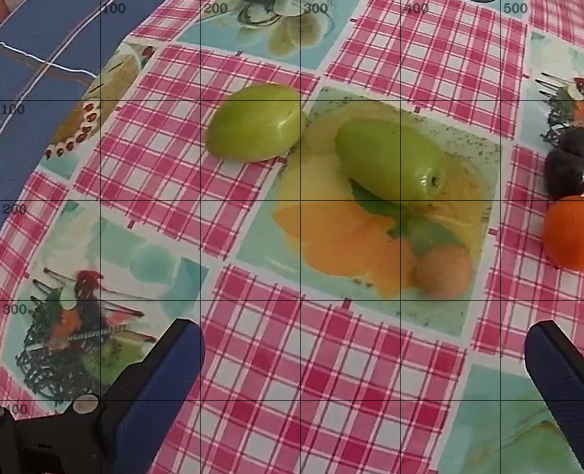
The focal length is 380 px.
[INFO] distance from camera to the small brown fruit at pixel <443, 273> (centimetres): 15.4
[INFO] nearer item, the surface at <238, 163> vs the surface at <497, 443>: surface at <497, 443>
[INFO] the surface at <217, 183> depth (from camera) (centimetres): 20.2
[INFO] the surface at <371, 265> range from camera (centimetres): 17.8
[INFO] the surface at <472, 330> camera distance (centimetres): 16.1
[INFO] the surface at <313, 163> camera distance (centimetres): 20.0
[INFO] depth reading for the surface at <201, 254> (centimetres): 18.9
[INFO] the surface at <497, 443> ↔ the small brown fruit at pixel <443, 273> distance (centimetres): 8.9
